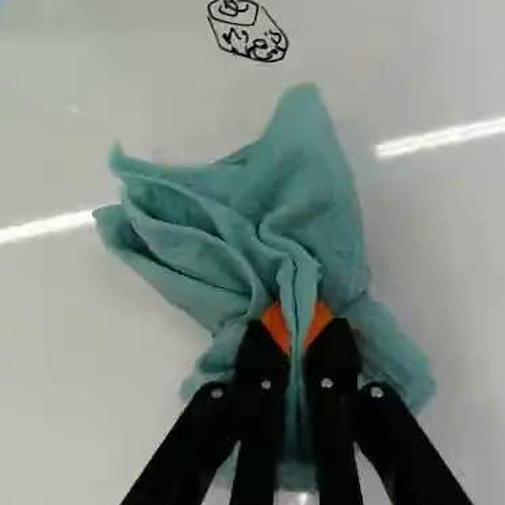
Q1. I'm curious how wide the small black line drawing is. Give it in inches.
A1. ~2.6 inches

